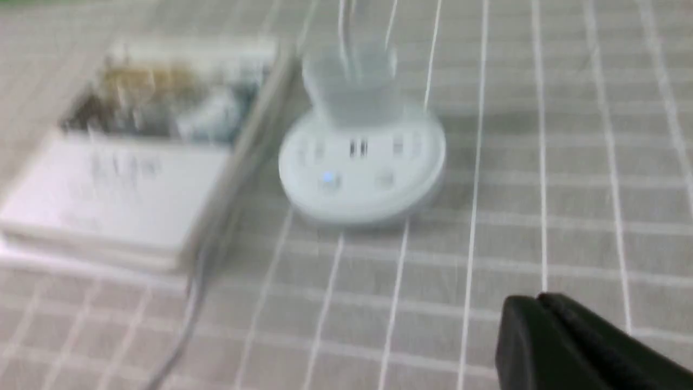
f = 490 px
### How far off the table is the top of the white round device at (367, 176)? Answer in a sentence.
The top of the white round device at (367, 176) is 31 millimetres above the table.

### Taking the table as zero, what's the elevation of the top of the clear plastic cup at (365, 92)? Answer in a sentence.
The top of the clear plastic cup at (365, 92) is 86 millimetres above the table.

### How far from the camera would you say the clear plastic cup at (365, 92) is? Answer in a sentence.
In camera coordinates, the clear plastic cup at (365, 92) has a depth of 363 millimetres.

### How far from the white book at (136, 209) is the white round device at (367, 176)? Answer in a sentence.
In the real scene, the white round device at (367, 176) and the white book at (136, 209) are separated by 182 millimetres, point to point.

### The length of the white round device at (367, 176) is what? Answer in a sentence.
In real life, the white round device at (367, 176) is about 130 millimetres long.

